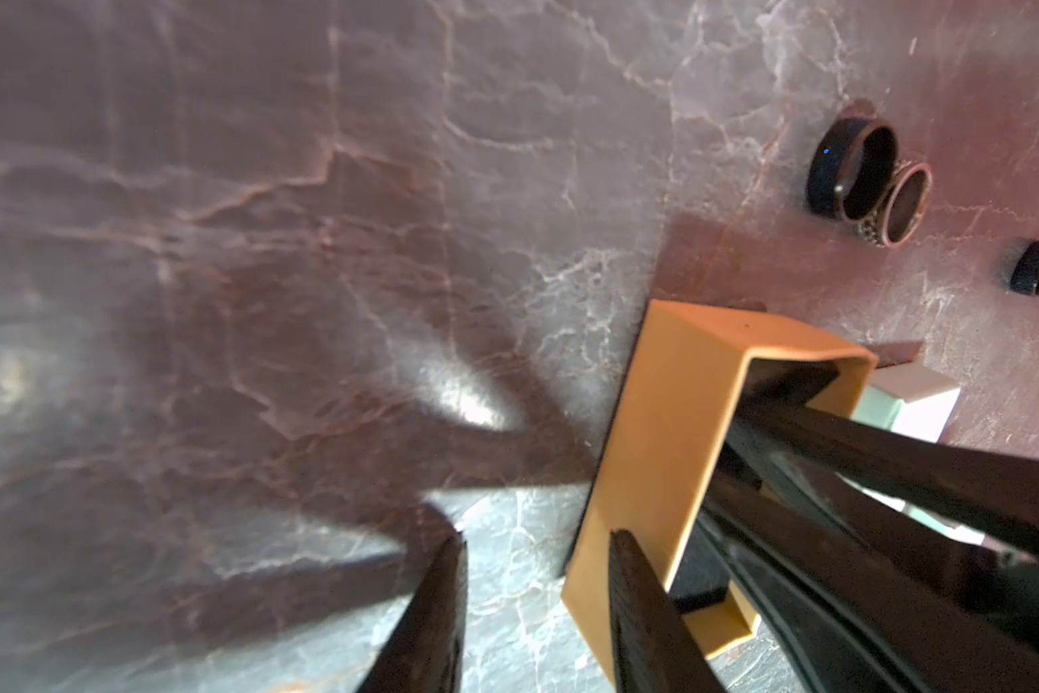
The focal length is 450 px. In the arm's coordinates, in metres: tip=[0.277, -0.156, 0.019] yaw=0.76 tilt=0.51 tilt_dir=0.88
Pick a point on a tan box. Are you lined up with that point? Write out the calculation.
Tan box: pixel (657, 430)
Going straight down, the gripper lands at: (520, 524)
Error right in the image ≈ 0.024 m
Error up in the image ≈ 0.025 m
Image right, in the arm's axes = (cos(yaw), sin(yaw)) = (cos(0.76), sin(0.76)) = (0.725, 0.689)
Image up, in the arm's axes = (-sin(yaw), cos(yaw)) = (-0.689, 0.725)
Move = error right × image right + error up × image up = 0.024 × (0.725, 0.689) + 0.025 × (-0.689, 0.725) = (0.000, 0.035) m
Goal = tip + move = (0.277, -0.156) + (0.000, 0.035) = (0.277, -0.121) m
Length of the move = √(0.000² + 0.035²) = 0.035 m
Lined up (within 0.02 m)? 0.035 ≥ 0.02, so no
